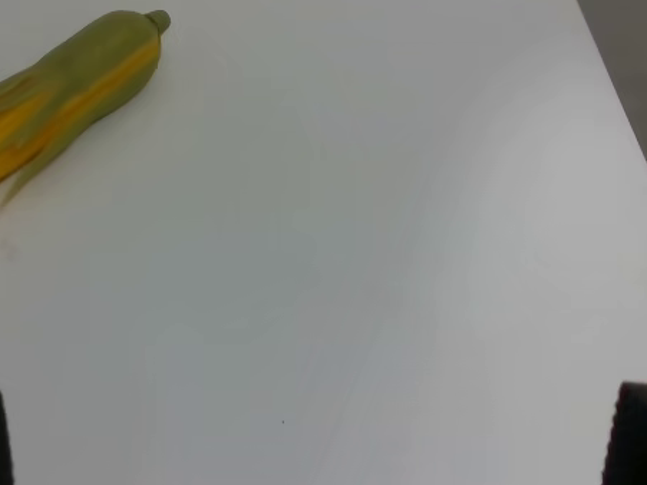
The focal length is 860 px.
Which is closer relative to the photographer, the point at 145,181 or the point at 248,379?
the point at 248,379

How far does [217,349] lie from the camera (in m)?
0.43

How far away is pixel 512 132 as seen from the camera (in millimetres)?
547

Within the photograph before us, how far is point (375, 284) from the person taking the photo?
467 millimetres

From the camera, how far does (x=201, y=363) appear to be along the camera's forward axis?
0.43 metres

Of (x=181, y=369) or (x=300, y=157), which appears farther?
(x=300, y=157)

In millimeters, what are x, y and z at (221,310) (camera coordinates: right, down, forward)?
(-53, 36, 450)

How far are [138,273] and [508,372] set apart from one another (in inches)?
7.85

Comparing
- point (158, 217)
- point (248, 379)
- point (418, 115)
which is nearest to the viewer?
point (248, 379)

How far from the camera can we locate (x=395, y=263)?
0.48 m

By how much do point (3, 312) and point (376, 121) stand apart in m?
0.25

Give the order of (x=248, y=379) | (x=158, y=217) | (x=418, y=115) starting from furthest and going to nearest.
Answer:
1. (x=418, y=115)
2. (x=158, y=217)
3. (x=248, y=379)

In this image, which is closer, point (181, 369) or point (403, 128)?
point (181, 369)

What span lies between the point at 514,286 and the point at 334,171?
0.12 metres

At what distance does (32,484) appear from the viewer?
386 mm

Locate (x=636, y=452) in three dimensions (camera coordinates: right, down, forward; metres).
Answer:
(0.041, 0.027, 0.115)

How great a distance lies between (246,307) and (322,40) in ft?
0.74

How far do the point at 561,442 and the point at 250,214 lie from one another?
0.20m

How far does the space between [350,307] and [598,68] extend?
264 mm

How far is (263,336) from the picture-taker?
442mm

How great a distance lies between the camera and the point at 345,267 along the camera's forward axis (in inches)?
18.60

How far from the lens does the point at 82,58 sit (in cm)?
49.8

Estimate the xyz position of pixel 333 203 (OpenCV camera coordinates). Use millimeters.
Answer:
(6, -23, 502)
